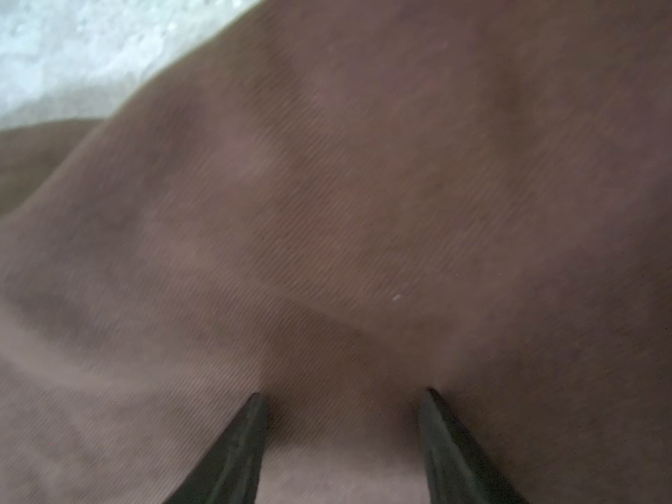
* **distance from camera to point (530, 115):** 8.1 centimetres
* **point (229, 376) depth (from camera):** 9.5 centimetres
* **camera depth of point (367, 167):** 8.8 centimetres
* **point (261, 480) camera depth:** 9.7 centimetres
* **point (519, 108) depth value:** 8.2 centimetres
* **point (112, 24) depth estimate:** 10.1 centimetres
